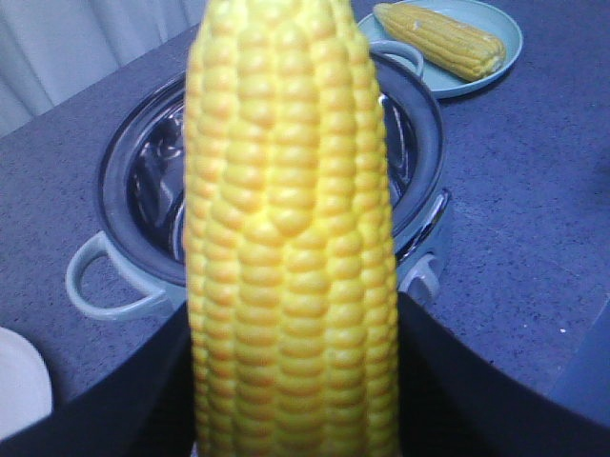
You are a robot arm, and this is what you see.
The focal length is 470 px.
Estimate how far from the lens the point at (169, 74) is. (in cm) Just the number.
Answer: 64.3
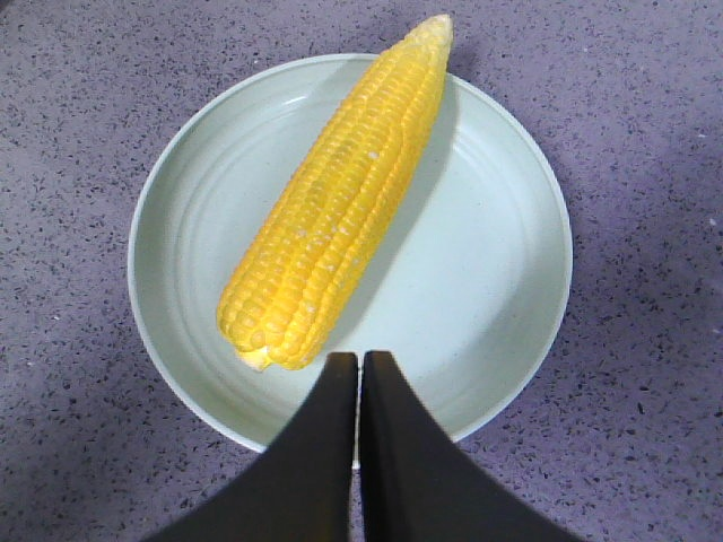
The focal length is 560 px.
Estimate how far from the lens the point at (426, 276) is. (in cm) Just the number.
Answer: 26.5
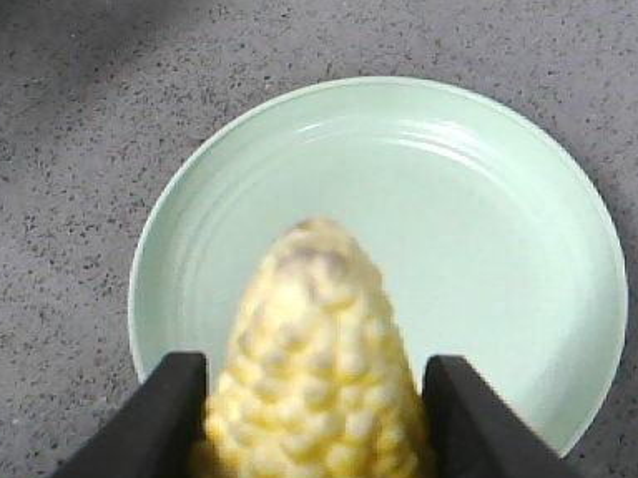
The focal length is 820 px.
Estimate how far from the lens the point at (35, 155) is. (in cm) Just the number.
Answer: 40.8
